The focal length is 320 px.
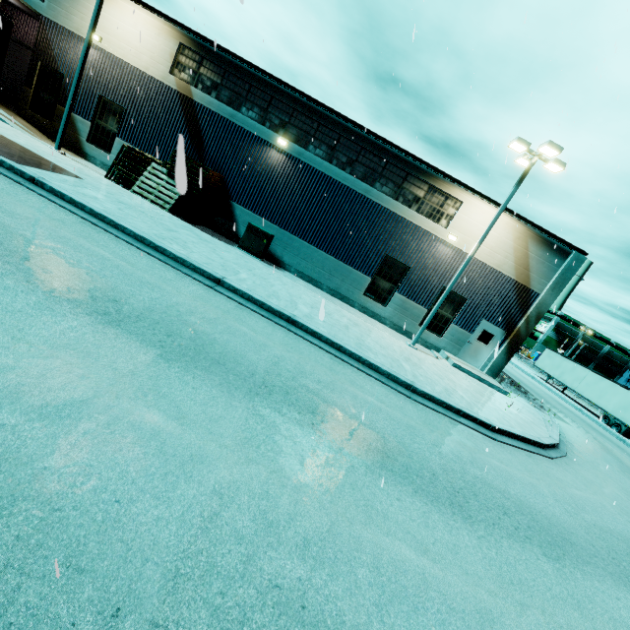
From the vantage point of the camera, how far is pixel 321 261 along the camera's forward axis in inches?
672

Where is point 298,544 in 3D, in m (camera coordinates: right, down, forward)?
(-0.16, 2.33, 3.19)

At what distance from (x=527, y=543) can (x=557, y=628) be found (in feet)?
4.85

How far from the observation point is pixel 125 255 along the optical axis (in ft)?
25.6

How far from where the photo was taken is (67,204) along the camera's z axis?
29.1 feet

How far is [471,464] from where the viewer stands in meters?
7.09

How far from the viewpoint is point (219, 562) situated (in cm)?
267

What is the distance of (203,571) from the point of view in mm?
2555

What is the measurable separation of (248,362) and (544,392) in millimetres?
33094

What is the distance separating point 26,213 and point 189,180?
9257 mm

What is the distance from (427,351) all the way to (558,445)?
255 inches

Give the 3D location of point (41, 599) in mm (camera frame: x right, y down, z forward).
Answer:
(-1713, 1787, 1976)

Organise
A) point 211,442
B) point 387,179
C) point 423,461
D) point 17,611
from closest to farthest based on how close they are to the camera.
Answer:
1. point 17,611
2. point 211,442
3. point 423,461
4. point 387,179

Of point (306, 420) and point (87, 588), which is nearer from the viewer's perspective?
point (87, 588)

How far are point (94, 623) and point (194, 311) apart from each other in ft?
17.8

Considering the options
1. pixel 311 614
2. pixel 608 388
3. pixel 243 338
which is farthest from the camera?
pixel 608 388

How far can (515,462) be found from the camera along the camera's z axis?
873 cm

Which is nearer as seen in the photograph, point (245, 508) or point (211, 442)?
point (245, 508)

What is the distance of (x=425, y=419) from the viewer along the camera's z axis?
809 cm

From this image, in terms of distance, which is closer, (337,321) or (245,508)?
(245,508)

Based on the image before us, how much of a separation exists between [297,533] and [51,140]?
2293cm

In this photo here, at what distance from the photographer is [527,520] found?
6094 millimetres

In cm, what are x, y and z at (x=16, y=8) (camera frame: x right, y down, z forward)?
(-1651, -1694, 1741)
